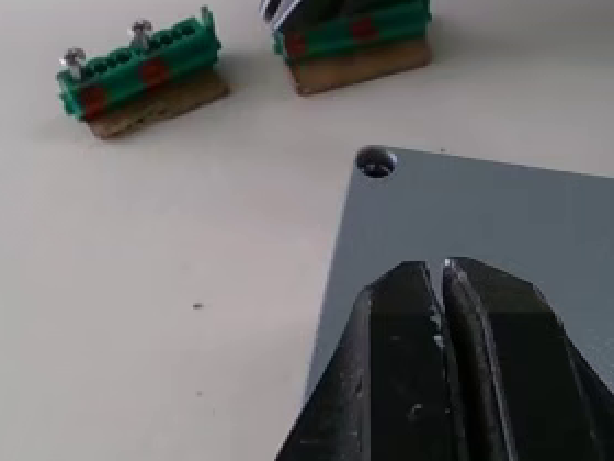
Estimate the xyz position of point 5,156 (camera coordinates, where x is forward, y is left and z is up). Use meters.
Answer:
(0.251, 0.086, 0.021)

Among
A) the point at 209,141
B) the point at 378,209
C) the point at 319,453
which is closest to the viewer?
the point at 319,453

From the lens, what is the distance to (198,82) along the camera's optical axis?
0.856 ft

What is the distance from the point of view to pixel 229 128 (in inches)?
10.00

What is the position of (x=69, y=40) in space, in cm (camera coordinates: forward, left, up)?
(27.8, 7.5, 6.0)

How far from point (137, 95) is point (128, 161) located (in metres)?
0.02

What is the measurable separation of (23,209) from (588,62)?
0.567 feet

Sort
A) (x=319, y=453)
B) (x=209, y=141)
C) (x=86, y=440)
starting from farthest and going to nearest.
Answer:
(x=209, y=141) → (x=86, y=440) → (x=319, y=453)

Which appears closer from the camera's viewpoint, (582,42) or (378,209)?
(378,209)

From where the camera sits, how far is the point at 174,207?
238 mm

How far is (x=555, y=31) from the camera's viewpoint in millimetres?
272

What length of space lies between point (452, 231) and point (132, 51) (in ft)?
0.43

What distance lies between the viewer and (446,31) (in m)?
0.27

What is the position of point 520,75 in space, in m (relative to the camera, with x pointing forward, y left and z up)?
(0.261, -0.066, 0.047)

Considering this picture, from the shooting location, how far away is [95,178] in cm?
24.5

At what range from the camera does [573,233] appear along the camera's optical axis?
15.9 centimetres

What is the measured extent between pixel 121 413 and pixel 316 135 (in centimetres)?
9.7

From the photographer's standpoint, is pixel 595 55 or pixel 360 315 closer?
pixel 360 315

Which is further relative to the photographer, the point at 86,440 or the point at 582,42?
the point at 582,42

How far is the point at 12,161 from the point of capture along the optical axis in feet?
0.82

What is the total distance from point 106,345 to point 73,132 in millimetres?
73

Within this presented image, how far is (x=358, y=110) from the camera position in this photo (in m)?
0.26

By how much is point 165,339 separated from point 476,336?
0.485 ft
